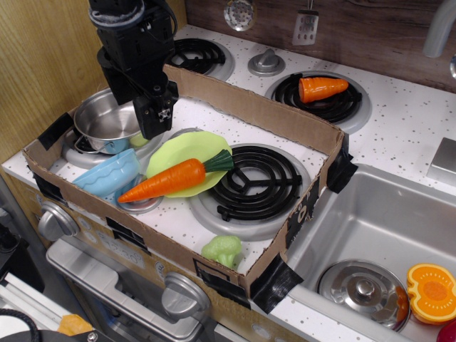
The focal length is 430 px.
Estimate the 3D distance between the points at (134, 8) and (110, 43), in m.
0.04
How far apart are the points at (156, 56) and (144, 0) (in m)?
0.05
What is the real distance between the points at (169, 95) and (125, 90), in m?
0.07
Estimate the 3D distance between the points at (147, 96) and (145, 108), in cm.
0.9
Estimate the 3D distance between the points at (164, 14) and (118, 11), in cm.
3.7
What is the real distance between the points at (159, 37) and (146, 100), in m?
0.05
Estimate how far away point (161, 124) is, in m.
0.38
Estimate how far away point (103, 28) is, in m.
0.30
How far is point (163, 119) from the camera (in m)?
0.34
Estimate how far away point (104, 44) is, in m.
0.36
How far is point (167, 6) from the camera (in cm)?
31.8
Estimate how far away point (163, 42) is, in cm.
33.6
